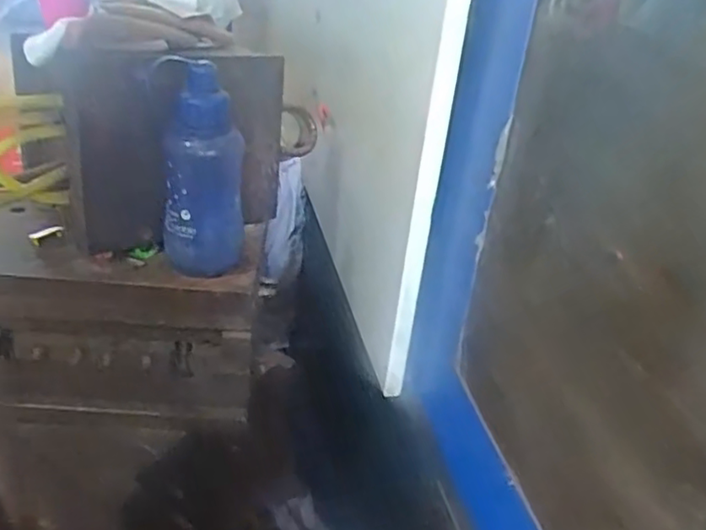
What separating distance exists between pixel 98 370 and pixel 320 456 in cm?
70.9

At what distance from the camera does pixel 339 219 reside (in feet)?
3.493

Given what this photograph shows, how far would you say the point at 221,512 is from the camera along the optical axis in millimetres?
1464

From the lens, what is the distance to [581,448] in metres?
0.473

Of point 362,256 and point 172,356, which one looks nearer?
point 172,356

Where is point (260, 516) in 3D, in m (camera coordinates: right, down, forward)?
(-0.206, 0.557, 1.457)

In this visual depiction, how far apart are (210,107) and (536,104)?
0.368 m

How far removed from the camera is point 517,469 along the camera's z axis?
55.4 centimetres

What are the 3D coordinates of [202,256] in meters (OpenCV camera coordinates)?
(-0.187, -0.011, 0.818)

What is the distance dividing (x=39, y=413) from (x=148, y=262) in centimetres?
27.1

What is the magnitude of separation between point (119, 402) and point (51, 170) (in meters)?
0.320

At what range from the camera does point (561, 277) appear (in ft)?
1.582

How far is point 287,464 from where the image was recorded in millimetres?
1456

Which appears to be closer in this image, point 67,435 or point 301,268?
point 67,435

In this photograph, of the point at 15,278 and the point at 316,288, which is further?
the point at 316,288

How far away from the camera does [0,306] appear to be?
2.649ft

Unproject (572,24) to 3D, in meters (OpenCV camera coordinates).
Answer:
(0.153, -0.167, 0.464)

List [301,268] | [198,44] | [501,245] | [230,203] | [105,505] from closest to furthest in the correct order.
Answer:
1. [501,245]
2. [230,203]
3. [198,44]
4. [105,505]
5. [301,268]

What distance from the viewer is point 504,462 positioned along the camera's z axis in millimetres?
565

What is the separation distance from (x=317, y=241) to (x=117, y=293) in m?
0.921

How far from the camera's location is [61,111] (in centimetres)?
74.9

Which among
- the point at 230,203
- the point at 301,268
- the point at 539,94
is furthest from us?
the point at 301,268

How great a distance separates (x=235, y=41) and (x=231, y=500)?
100.8cm
